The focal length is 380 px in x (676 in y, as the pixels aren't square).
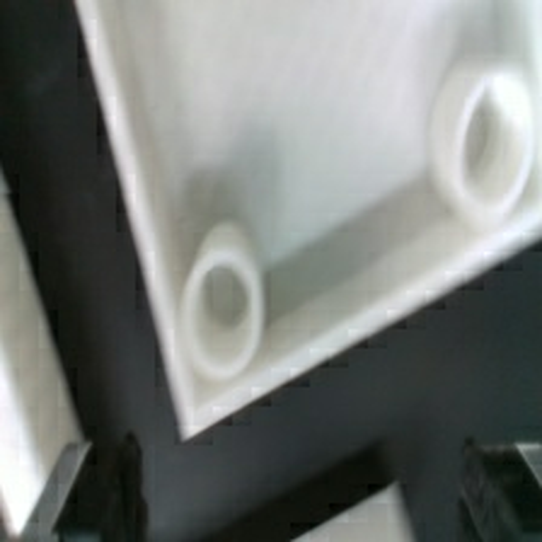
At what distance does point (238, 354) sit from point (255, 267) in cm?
2.3

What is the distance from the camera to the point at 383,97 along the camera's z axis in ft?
0.570

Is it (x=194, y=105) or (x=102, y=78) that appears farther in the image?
(x=194, y=105)

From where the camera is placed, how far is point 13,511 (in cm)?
16.7

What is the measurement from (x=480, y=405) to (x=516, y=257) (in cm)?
4.7

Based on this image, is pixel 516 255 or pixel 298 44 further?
pixel 516 255

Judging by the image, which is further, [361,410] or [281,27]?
[361,410]

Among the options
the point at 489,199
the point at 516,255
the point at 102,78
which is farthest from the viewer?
the point at 516,255

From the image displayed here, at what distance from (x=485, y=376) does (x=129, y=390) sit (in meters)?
0.184

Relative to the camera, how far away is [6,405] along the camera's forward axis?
160 mm

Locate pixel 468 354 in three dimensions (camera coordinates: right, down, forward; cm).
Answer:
(10.0, 2.6, 19.9)

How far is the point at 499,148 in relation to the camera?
171mm

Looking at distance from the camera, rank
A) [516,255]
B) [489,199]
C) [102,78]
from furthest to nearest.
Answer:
[516,255], [489,199], [102,78]

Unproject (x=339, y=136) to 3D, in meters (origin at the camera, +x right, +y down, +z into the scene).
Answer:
(0.030, -0.034, 0.176)

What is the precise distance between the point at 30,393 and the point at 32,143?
0.201 feet

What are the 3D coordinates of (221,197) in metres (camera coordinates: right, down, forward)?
(-0.025, -0.018, 0.178)

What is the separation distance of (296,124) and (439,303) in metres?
0.089

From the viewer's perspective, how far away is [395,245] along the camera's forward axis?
18.6 centimetres

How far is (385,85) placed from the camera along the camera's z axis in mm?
173

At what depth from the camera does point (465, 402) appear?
204 mm

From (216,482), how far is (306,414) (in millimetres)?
52

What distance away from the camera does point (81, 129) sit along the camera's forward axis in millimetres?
170

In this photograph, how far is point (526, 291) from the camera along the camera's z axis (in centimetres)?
19.5
